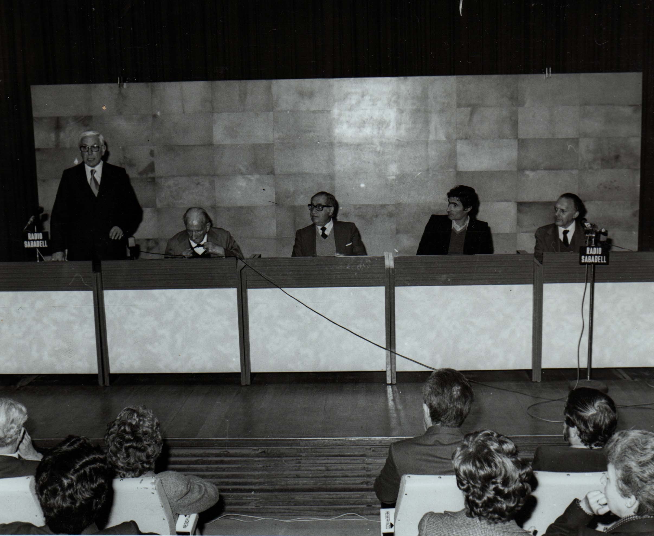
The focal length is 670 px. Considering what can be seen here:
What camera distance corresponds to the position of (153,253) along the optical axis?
202 inches

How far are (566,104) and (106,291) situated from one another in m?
4.59

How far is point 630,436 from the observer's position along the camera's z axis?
1.85 metres

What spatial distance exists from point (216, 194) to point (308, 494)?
3.84m

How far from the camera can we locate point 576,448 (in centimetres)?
242

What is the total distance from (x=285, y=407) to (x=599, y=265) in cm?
229

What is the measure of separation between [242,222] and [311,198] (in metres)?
1.46

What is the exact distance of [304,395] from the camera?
14.5ft

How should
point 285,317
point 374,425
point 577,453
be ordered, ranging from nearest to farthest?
point 577,453, point 374,425, point 285,317

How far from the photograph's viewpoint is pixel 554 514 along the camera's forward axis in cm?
222

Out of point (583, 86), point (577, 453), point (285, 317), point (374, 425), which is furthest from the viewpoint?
point (583, 86)

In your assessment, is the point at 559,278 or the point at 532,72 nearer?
the point at 559,278

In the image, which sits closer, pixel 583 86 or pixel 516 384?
pixel 516 384

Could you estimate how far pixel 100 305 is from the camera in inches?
183

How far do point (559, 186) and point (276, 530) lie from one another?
460cm

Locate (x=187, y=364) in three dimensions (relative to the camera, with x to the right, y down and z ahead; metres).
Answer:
(-0.97, 0.67, 4.64)

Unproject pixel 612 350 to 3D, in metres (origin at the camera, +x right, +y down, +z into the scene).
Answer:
(1.93, 0.56, 4.52)

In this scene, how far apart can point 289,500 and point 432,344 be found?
1534mm

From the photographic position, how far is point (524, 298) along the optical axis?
4535 millimetres

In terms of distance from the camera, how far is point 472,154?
6578mm

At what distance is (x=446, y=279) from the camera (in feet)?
14.9

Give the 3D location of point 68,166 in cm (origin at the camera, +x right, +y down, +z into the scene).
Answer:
(-257, -101, 668)

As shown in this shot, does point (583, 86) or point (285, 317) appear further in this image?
point (583, 86)
